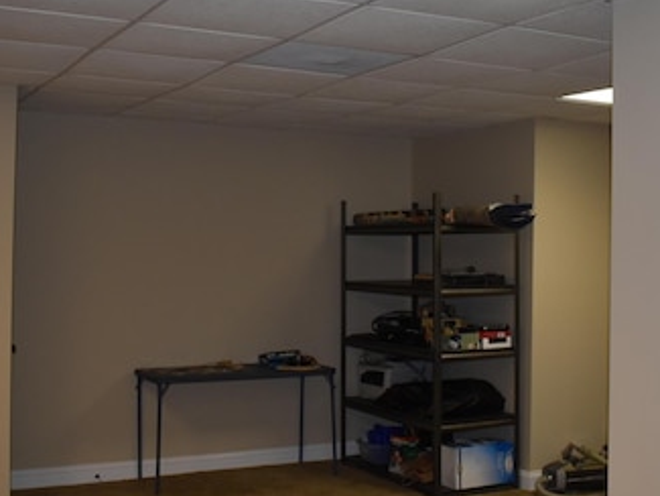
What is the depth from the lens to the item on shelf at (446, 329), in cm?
626.6
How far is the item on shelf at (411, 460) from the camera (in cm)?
644.5
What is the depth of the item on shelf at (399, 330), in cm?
661.3
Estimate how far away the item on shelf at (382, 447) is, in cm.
680.9
